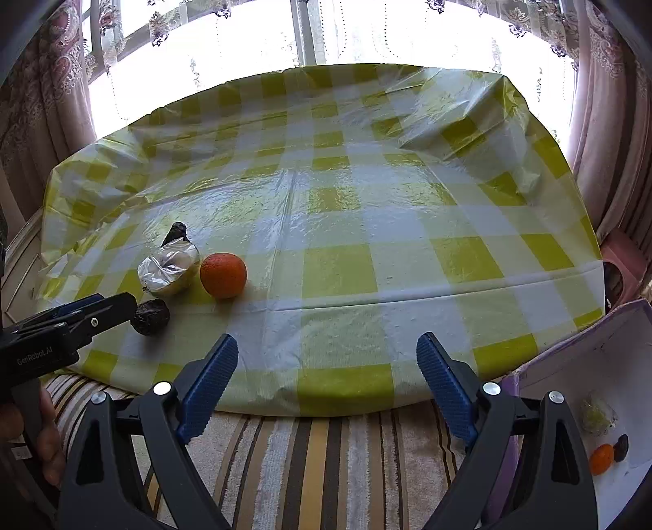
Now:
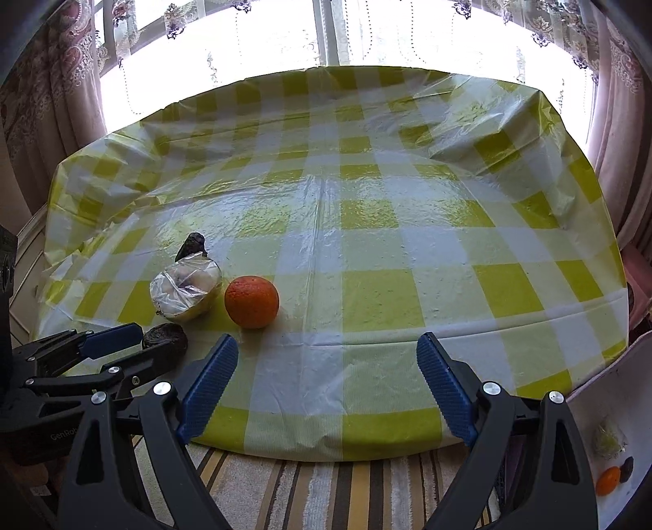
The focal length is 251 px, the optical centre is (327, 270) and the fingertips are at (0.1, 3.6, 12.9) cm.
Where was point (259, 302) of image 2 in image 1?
[228, 273]
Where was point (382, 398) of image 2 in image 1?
[336, 354]
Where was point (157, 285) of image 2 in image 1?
[144, 267]
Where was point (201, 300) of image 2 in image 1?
[181, 276]
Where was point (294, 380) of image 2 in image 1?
[257, 340]
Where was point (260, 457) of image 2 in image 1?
[227, 412]
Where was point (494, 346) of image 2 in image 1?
[449, 309]
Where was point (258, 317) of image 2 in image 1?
[227, 287]
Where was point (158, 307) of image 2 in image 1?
[144, 284]
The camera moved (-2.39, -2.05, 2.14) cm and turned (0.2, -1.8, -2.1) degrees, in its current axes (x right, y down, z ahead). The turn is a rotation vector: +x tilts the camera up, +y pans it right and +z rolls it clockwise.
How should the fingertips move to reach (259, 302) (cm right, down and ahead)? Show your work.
Same point in image 1: (228, 273)
Lens distortion: small
Corrected for the turn = (228, 273) rotated by (-0.2, 1.8, 2.1) degrees = (237, 270)
Disparity in y = 270 - 302 = -32 px
Pixels from centre = 270 - 270 = 0 px
Depth = (focal length * move down - pixels from centre * move ahead) / disparity = (251 * (-2.05) - 0 * 2.14) / (-32) = (-514.55 - 0) / (-32) = -514.55 / (-32) = 16.1 cm
Right of the camera = (x - centre x) * depth / focal length = (259 - 327) * 16.1 / 251 = -4.4 cm
Down from the camera = (y - centre y) * depth / focal length = (302 - 270) * 16.1 / 251 = 2.1 cm
From the fingertips = (right, down, depth) - fingertips = (-4.4, 2.1, 16.1) - (0.1, 3.6, 12.9) = (-4.5, -1.5, 3.2) cm
Between the fingers? no
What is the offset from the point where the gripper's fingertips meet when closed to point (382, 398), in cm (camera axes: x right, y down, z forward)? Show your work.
Same point in image 1: (336, 354)
Lens distortion: too large to triangulate
Depth by eye ≈ 13.0 cm
Right of the camera ≈ 3.2 cm
Down from the camera ≈ 7.4 cm
From the fingertips = (right, down, depth) - fingertips = (3.2, 7.4, 13.0) - (0.1, 3.6, 12.9) = (3.1, 3.8, 0.1) cm
Between the fingers? no
